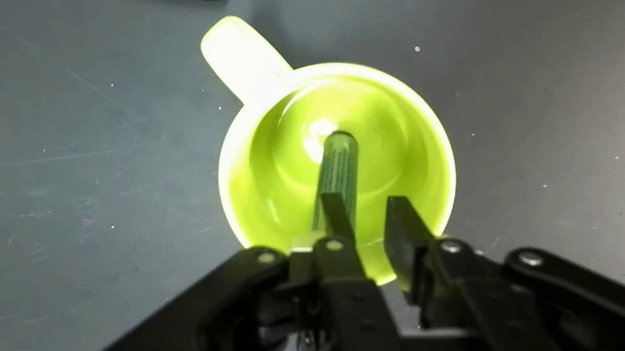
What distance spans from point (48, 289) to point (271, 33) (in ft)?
0.737

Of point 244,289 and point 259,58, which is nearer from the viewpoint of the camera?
point 244,289

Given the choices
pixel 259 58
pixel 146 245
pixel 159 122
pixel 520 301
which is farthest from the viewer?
pixel 146 245

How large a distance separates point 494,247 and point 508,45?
0.110 m

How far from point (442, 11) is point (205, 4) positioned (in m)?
0.124

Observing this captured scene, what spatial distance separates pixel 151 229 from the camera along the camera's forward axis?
292 mm

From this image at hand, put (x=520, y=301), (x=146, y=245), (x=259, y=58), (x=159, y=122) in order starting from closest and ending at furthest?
(x=520, y=301) < (x=259, y=58) < (x=159, y=122) < (x=146, y=245)

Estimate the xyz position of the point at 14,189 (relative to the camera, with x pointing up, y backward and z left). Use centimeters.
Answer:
(-0.9, -29.2, 19.0)

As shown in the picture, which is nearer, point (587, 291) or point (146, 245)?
point (587, 291)

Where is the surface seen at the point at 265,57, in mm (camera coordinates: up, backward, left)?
(51, -205, 21)

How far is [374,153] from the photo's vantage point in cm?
25.9

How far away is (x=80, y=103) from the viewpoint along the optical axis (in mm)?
274

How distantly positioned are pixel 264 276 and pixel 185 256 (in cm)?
19.6

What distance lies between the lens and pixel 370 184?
26.3cm

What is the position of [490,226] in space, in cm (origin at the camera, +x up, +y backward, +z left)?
(-2.9, -27.3, -9.9)

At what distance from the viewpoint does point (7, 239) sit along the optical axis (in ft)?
0.992

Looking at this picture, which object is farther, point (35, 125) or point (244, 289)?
point (35, 125)

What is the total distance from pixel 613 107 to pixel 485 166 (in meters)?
0.067

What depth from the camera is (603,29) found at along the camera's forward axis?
243 millimetres

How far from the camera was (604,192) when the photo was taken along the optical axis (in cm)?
26.3

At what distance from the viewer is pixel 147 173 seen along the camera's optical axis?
282 millimetres

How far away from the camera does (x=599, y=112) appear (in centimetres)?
25.3

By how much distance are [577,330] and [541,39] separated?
0.580 feet
